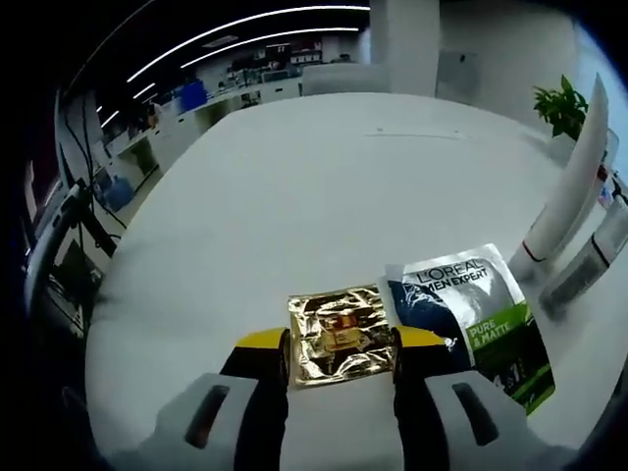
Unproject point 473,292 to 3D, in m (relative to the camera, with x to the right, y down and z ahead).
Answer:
(0.106, 0.039, 0.128)

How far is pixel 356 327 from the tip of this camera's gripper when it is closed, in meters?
0.018

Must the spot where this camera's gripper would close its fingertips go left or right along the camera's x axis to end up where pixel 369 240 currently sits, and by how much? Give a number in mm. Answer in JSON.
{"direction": "right", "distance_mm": 33}

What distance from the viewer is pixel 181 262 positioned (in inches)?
6.65

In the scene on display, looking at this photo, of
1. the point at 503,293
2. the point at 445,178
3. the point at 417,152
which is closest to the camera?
the point at 503,293

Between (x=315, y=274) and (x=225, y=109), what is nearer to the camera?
(x=315, y=274)

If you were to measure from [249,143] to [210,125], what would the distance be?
236.6 cm

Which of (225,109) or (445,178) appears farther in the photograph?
(225,109)

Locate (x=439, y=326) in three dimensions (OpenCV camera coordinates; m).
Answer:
(0.069, 0.056, 0.115)

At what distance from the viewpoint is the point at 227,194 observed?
240mm

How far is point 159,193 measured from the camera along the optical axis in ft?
0.914

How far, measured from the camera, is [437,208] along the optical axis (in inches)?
7.77

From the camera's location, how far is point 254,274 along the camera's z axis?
0.158 m

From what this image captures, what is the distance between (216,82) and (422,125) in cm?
544.5

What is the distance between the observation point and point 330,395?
3.82 inches

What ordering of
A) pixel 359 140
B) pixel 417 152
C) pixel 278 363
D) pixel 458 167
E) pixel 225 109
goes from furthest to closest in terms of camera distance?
pixel 225 109, pixel 359 140, pixel 417 152, pixel 458 167, pixel 278 363

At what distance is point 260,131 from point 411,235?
0.415 metres

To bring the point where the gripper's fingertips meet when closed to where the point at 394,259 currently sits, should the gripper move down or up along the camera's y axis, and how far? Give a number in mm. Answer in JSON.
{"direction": "up", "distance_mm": 36}

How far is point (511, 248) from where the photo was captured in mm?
155

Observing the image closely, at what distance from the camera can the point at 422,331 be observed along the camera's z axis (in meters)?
0.092

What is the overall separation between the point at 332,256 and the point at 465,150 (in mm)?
342

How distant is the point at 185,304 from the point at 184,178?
0.279 m

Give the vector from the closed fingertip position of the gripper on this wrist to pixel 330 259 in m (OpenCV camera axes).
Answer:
(0.000, -0.036, 0.040)

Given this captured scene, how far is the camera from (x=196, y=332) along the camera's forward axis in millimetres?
123

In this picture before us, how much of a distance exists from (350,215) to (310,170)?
0.104 meters

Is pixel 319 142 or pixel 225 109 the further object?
pixel 225 109

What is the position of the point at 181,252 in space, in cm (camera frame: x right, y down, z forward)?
(-16.3, 1.2, 17.8)
